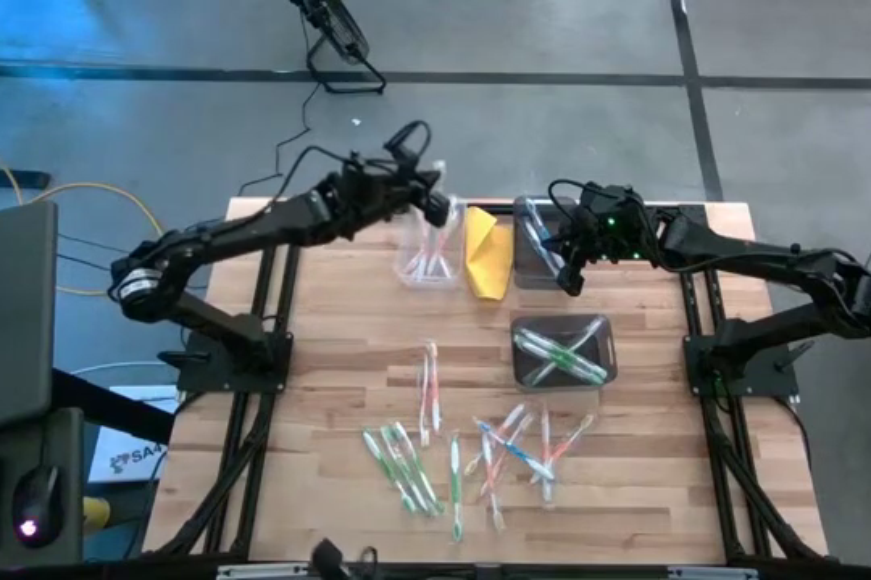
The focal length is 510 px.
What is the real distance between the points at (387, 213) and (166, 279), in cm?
32.3
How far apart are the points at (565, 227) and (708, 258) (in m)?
0.22
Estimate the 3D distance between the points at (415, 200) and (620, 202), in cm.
32.7
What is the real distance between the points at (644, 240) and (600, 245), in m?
0.08
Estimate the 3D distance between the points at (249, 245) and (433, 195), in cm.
28.4
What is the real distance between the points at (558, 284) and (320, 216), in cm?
39.3
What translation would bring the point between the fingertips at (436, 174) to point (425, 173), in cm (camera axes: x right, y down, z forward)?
-1.8, 0.3, -2.4
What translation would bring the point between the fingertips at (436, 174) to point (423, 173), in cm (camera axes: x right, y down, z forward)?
-2.0, 0.3, -2.6
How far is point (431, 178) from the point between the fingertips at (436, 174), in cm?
3.4
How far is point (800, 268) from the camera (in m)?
0.68
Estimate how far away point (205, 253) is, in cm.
67.7
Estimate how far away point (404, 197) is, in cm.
83.6
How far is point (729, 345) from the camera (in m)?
0.89
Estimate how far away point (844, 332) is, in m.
0.69
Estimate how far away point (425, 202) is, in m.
0.83
